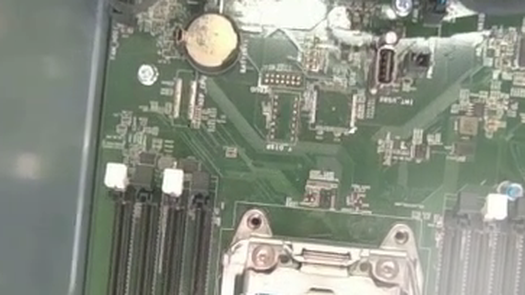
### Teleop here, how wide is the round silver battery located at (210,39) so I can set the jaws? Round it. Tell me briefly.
0.02 metres wide.

